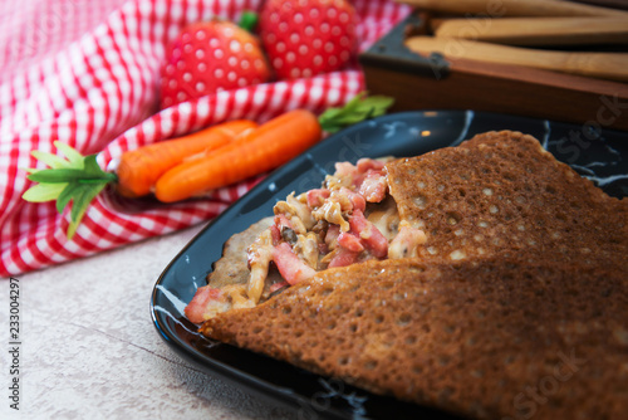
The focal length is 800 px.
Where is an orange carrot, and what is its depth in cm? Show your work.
Pixel: (243, 156)
Edge pixels: (156, 195), (319, 123)
Apparent size = √((319 − 156)² + (195 − 123)²) = 178 px
True size ≈ 9.1 cm
Depth = focal length × true size / apparent size = 800 × 9.1 / 178 = 40.9 cm
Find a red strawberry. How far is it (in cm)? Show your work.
Pixel: (211, 62)
Edge pixels: (161, 79), (259, 47)
Apparent size = √((259 − 161)² + (79 − 47)²) = 103 px
True size ≈ 5.6 cm
Depth = focal length × true size / apparent size = 800 × 5.6 / 103 = 43.5 cm
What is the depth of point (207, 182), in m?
0.40
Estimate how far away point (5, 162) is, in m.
0.38
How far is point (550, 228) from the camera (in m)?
0.32
